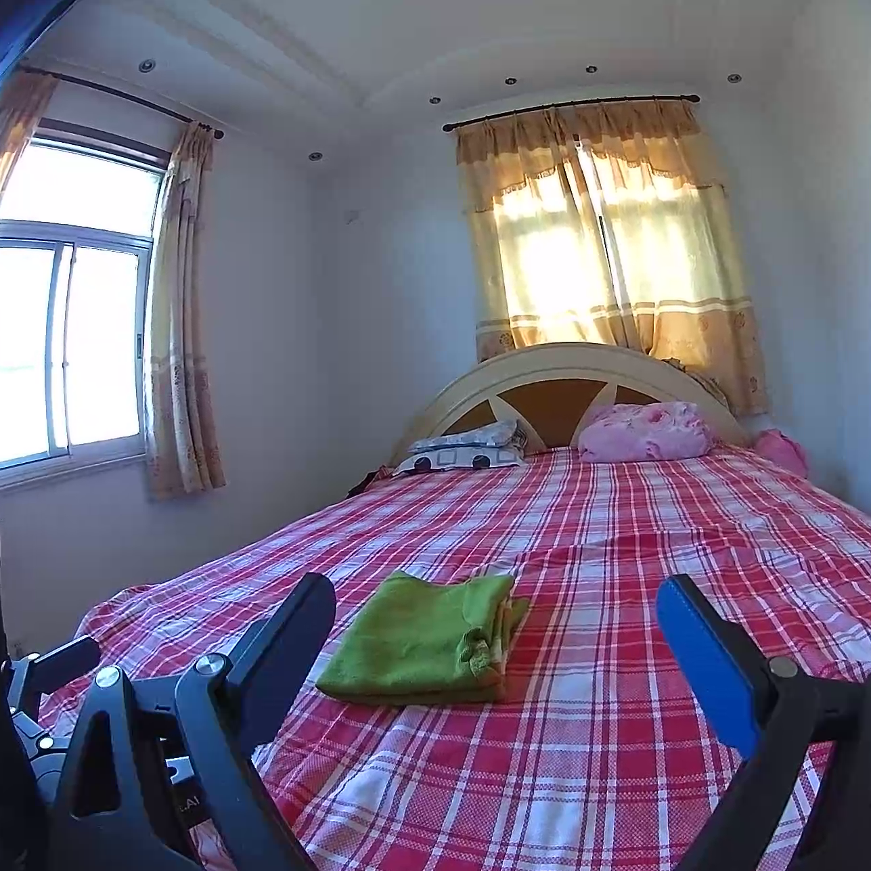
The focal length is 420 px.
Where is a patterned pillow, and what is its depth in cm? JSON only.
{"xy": [461, 456], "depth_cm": 189.8}
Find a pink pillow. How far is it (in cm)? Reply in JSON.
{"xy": [657, 432], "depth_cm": 157.8}
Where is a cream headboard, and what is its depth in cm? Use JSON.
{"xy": [541, 386], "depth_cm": 208.2}
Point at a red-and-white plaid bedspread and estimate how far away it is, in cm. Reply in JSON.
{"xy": [600, 768], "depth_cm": 26.0}
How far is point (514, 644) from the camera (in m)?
0.473
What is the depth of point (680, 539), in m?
0.720
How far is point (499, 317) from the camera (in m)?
2.102
